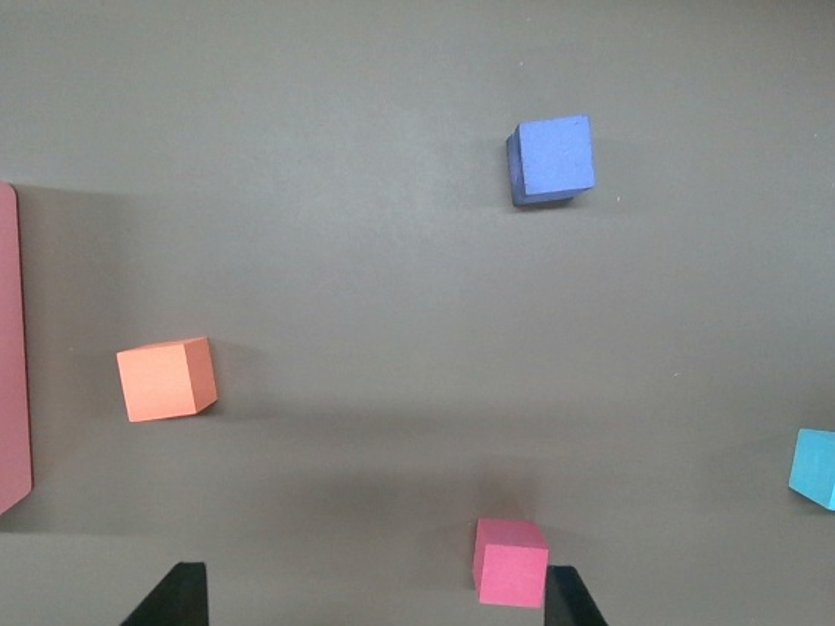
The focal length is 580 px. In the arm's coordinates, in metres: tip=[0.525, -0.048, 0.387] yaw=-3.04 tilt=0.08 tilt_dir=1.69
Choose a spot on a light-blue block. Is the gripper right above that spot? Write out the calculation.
Light-blue block: pixel (550, 151)
Spot straight below the gripper: (403, 358)
Gap right in the picture ≈ 0.126 m
Gap up in the picture ≈ 0.179 m
Picture right, in the arm's axes = (cos(yaw), sin(yaw)) = (cos(-3.04), sin(-3.04)) = (-0.995, -0.101)
Picture up, in the arm's axes = (-sin(yaw), cos(yaw)) = (0.101, -0.995)
Move = gap right × picture right + gap up × picture up = 0.126 × (-0.995, -0.101) + 0.179 × (0.101, -0.995) = (-0.107, -0.191) m
Target = tip + move = (0.525, -0.048) + (-0.107, -0.191) = (0.418, -0.239) m
Length of the move = √((-0.107)² + (-0.191)²) = 0.219 m
Lined up (within 0.02 m)? 0.219 ≥ 0.02, so no
